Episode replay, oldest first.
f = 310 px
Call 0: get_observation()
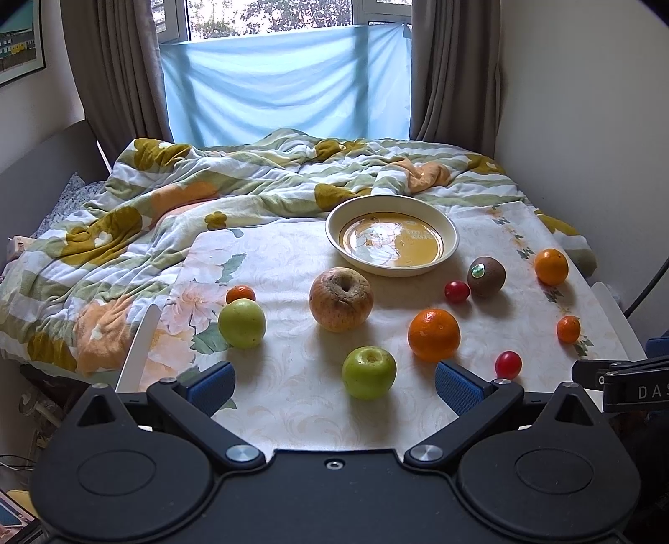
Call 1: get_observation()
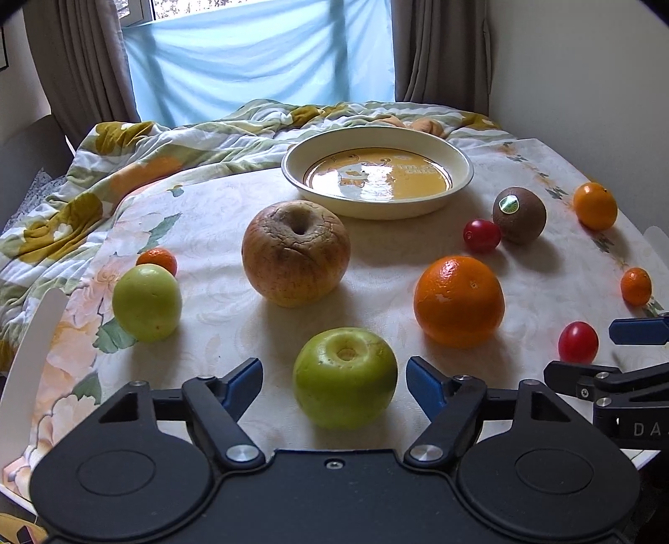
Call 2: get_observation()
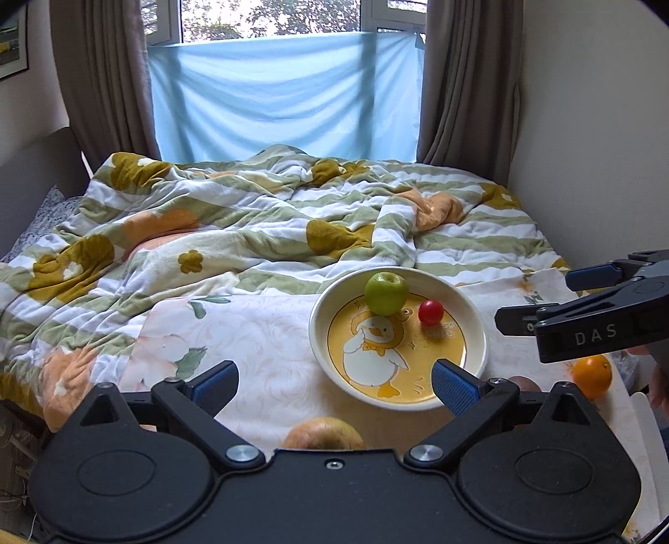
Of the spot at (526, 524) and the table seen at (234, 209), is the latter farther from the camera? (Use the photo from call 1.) Yes
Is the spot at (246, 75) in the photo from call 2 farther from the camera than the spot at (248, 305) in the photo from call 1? Yes
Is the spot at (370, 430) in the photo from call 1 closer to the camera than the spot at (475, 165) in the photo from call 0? Yes
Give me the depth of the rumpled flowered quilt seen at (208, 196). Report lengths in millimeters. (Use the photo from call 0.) 926 millimeters
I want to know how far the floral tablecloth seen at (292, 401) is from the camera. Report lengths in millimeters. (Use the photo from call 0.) 292 millimeters
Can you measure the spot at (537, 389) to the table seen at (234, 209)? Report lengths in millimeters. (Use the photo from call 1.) 304 millimeters
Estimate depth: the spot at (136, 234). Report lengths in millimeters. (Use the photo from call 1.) 298 millimeters
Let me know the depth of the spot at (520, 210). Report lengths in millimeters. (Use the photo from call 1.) 220 millimeters
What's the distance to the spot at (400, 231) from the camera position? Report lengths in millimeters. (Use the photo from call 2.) 761 millimeters
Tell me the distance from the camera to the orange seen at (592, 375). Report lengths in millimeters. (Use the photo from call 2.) 259 millimeters
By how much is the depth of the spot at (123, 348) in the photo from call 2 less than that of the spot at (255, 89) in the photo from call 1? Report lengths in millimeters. 686 millimeters
